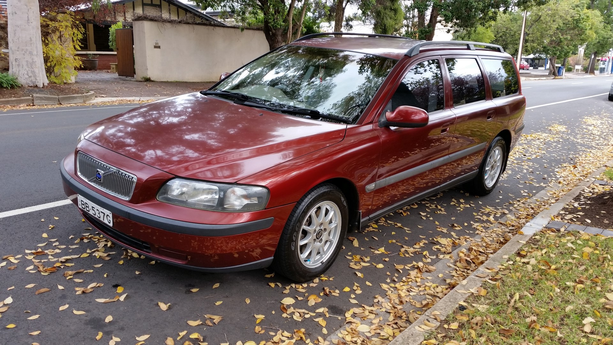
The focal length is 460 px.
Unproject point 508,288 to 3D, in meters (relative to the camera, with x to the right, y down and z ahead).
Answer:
(1.52, 0.88, 3.48)

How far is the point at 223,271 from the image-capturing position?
9.79 feet

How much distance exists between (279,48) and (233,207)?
104 inches

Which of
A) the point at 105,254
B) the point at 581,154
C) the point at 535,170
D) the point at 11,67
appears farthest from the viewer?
the point at 11,67

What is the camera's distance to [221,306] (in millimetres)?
3152

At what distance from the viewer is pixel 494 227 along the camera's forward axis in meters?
5.05

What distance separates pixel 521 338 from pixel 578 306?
2.20 ft

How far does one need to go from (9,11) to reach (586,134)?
15.5 m

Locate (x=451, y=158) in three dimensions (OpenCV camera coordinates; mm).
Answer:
(1507, -141, 4797)

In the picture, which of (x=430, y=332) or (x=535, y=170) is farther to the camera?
(x=535, y=170)

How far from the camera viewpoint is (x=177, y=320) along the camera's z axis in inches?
116

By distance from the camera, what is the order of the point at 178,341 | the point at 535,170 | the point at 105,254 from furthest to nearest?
the point at 535,170 > the point at 105,254 > the point at 178,341

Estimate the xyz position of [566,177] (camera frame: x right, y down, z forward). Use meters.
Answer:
(4.06, 0.08, 7.19)

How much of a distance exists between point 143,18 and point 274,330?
18.1 metres

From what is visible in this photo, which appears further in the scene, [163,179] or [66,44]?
[66,44]

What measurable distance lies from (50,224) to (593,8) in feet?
243

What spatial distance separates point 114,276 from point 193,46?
1808 cm

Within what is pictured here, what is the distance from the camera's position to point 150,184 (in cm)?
287

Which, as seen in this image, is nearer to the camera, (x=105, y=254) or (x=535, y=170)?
(x=105, y=254)

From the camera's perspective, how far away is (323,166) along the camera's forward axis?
3229mm

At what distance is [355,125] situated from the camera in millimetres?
3600

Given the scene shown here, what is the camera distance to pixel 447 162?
187 inches

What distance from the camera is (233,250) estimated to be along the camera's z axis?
2904 millimetres
